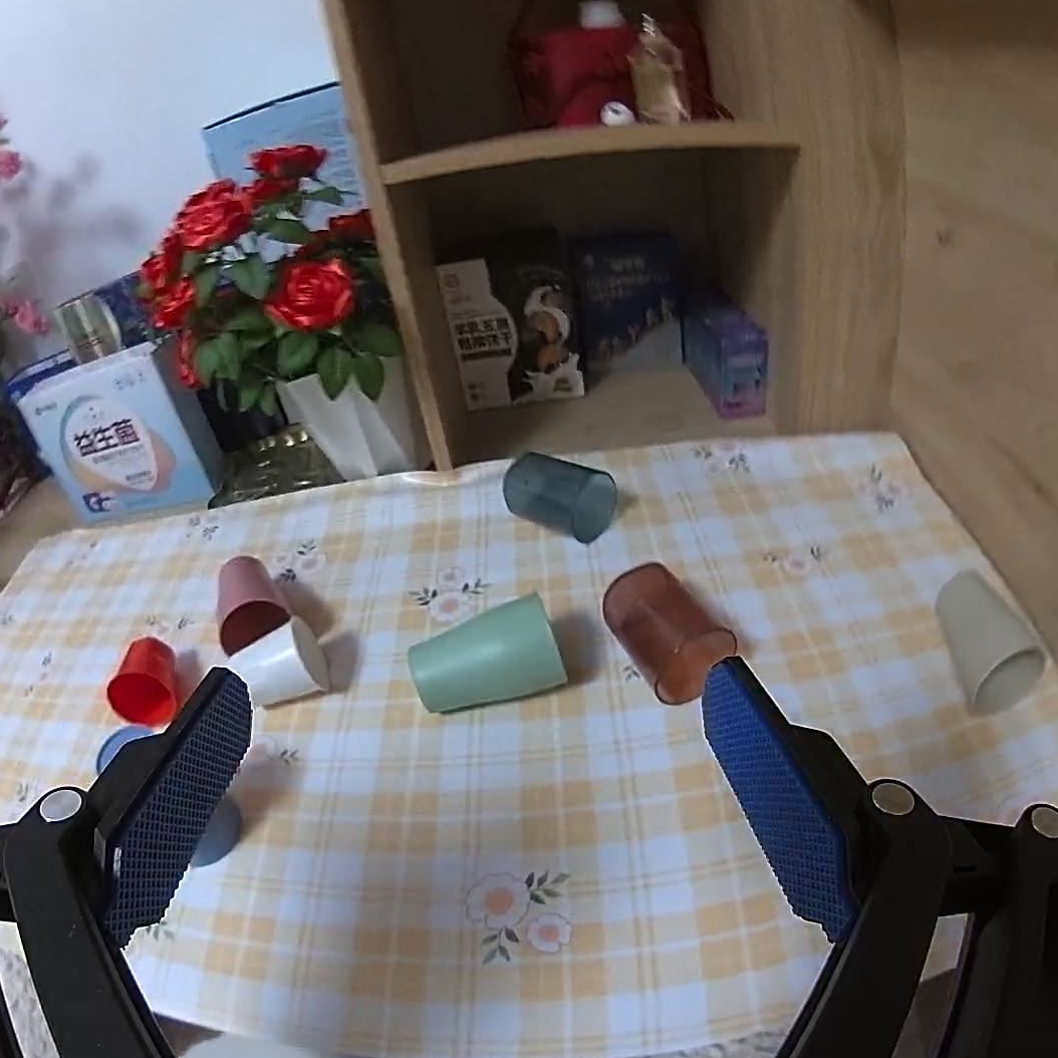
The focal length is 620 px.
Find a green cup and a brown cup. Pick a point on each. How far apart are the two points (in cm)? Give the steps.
Green cup: at (494, 657), depth ≈ 43.2 cm
Brown cup: at (656, 621), depth ≈ 42.1 cm
Offset across the image ≈ 11.8 cm
Depth offset = 43.2 - 42.1 = 1.1 cm
Straight-line distance = √(offset across the image² + depth offset²) = √(11.8² + 1.1²) = 11.9 cm
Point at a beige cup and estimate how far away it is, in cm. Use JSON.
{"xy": [996, 652], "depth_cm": 31.2}
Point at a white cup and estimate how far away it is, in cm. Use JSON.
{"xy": [282, 667], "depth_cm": 46.5}
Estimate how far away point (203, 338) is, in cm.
56.8
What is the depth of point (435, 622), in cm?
54.4
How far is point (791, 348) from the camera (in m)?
0.632
